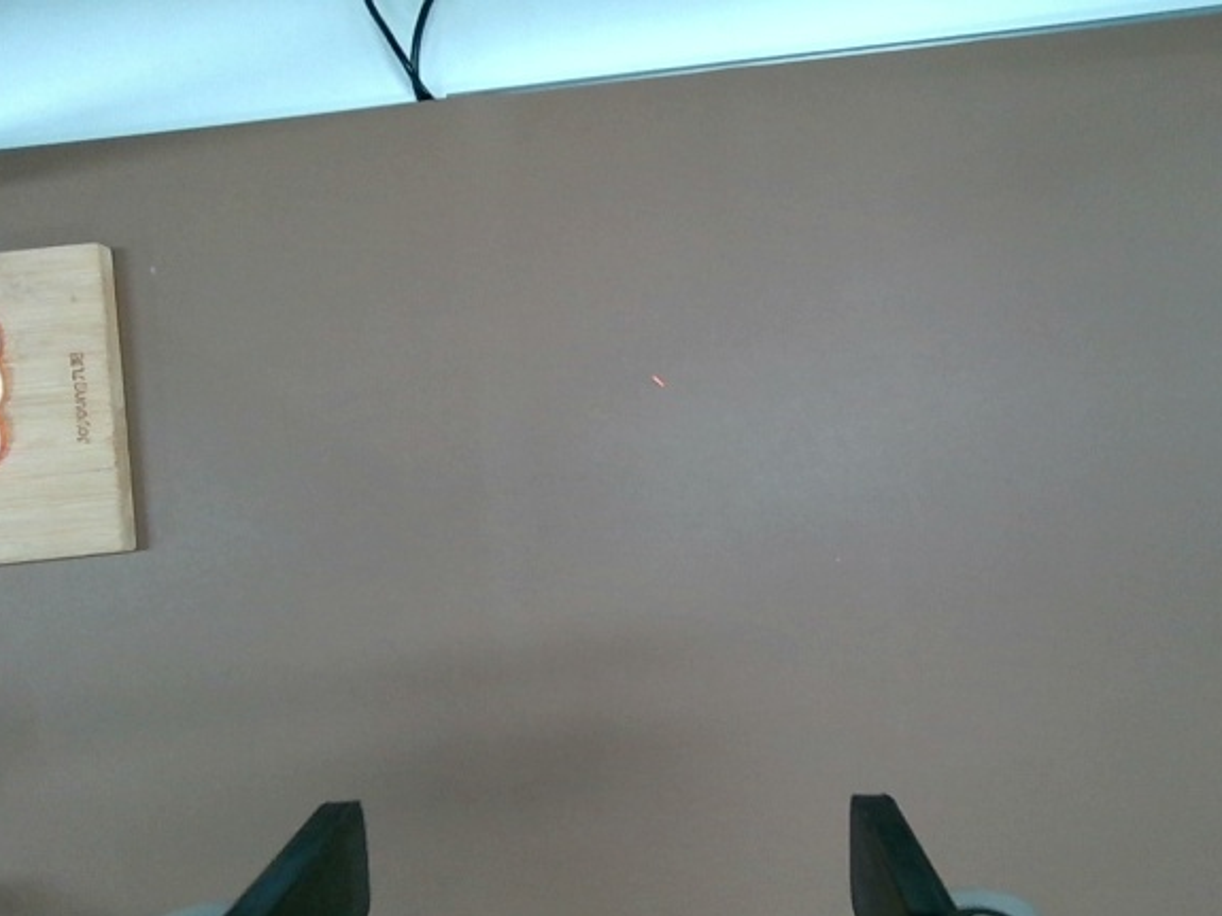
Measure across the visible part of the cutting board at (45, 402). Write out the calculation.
Real size ≈ 23.8 cm
Edge pixels: (33, 251), (58, 558)
Size in pixels = sqrt((58 - 33)^2 + (558 - 251)^2) = 308 px
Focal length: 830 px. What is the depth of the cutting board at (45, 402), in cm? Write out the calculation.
Depth = focal length * real size / size in pixels = 830 * 23.8 / 308 = 64.1 cm
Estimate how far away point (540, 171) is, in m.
0.640
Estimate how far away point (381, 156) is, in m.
0.643
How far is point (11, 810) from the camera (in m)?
0.634
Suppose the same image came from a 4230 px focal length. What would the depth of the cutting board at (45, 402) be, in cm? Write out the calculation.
Depth = focal length * real size / size in pixels = 4230 * 23.8 / 308 = 326.9 cm
